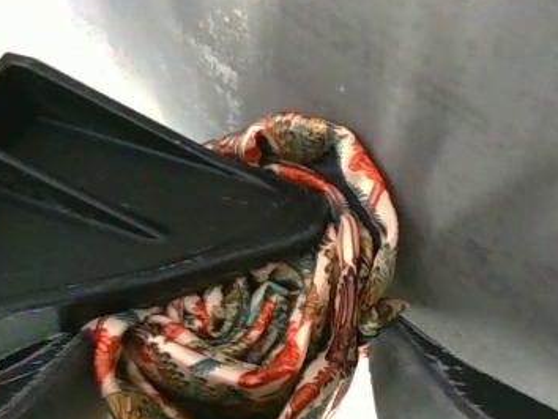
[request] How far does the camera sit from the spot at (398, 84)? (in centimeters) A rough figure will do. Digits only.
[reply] 11
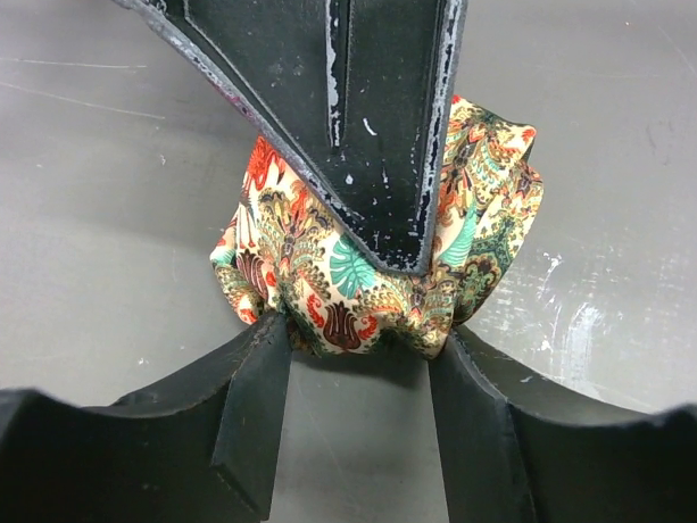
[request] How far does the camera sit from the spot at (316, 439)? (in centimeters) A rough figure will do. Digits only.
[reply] 15
